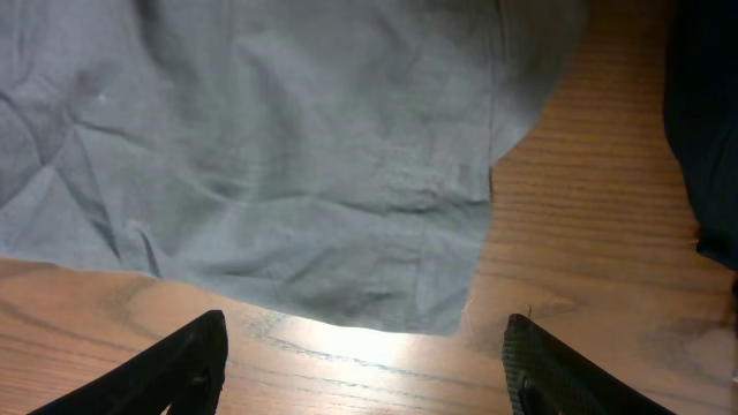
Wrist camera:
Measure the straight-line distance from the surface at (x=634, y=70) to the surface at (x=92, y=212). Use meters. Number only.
0.28

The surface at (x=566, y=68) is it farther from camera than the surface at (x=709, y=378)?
No.

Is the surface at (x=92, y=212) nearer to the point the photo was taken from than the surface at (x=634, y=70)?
No.

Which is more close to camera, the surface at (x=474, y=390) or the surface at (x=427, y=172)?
surface at (x=427, y=172)

